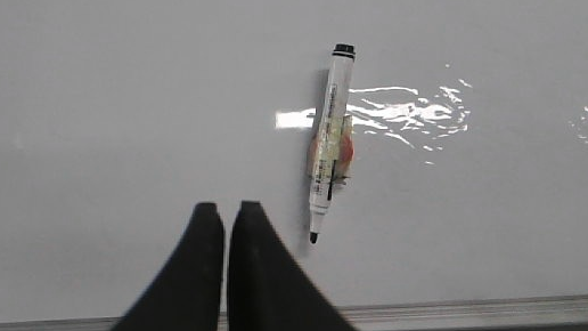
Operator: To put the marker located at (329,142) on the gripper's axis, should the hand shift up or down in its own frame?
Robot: It's down.
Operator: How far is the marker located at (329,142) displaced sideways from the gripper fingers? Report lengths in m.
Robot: 0.073 metres right, approximately.
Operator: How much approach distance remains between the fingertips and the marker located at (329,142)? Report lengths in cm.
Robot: The marker located at (329,142): 24.2 centimetres.
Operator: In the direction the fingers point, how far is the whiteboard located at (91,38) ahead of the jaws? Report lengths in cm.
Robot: 30.8 centimetres from the fingertips.
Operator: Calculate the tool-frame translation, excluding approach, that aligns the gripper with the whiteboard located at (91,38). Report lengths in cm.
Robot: It's 9.6 centimetres left and 4.3 centimetres down.
